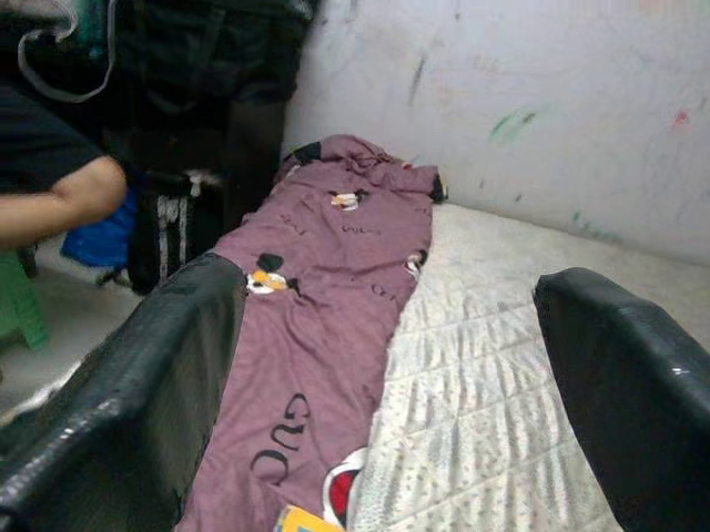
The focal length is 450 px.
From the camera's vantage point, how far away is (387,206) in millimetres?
1230

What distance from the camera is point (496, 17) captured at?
49.34 inches

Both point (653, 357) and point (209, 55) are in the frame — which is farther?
point (209, 55)

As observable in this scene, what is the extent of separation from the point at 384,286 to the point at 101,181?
605mm

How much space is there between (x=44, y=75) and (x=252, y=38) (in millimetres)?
552

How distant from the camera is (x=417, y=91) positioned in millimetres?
1377

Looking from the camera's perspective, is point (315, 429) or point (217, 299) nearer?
point (217, 299)

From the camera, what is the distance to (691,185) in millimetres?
1314

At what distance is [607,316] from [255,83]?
1.145m

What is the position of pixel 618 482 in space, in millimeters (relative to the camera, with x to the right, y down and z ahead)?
(43, 36, 74)

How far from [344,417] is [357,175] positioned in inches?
36.01

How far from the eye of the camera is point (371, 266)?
940mm

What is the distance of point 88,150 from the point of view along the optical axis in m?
0.909

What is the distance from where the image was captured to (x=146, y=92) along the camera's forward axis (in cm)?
110.8

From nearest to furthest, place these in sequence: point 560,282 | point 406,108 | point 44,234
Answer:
point 560,282
point 44,234
point 406,108

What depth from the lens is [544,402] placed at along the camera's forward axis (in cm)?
71.0

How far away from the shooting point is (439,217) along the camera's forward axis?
1.341 metres

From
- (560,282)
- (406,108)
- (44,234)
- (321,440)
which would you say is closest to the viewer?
(560,282)

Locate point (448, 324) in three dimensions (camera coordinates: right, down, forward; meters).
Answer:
(0.176, 0.121, 0.859)

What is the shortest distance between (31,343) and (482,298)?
107.2 centimetres

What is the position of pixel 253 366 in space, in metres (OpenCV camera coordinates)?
(-0.146, 0.151, 0.645)

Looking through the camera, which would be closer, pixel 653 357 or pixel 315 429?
pixel 653 357

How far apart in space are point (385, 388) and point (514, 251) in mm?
705
